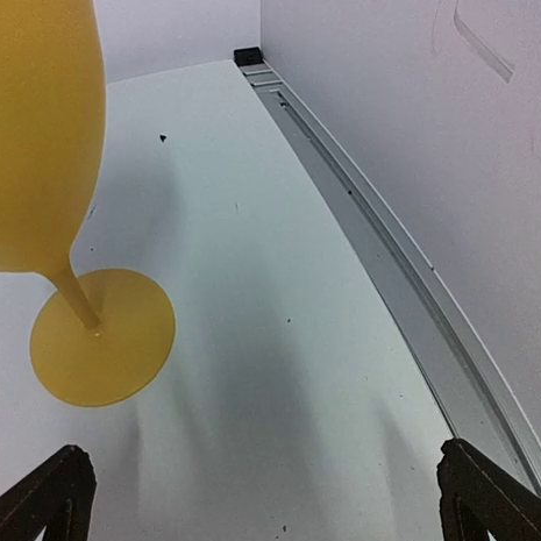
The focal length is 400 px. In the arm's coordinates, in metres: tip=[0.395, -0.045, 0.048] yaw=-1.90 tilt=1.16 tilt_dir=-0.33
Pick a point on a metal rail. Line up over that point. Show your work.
Metal rail: pixel (403, 264)
Spot straight below the gripper: (264, 499)
Gap right in the image: about 0.083 m
Gap up in the image: about 0.128 m
Image right, in the arm's axes = (cos(yaw), sin(yaw)) = (cos(-1.90), sin(-1.90)) = (-0.323, -0.946)
Image up, in the arm's axes = (-sin(yaw), cos(yaw)) = (0.946, -0.323)
Move = gap right * image right + gap up * image up = 0.083 * (-0.323, -0.946) + 0.128 * (0.946, -0.323) = (0.094, -0.120) m
New position = tip + move = (0.395, -0.045) + (0.094, -0.120) = (0.489, -0.165) m
Length of the move = sqrt(0.094^2 + (-0.120)^2) = 0.152 m
Lined up already (within 0.02 m)? 0.152 >= 0.02, so no
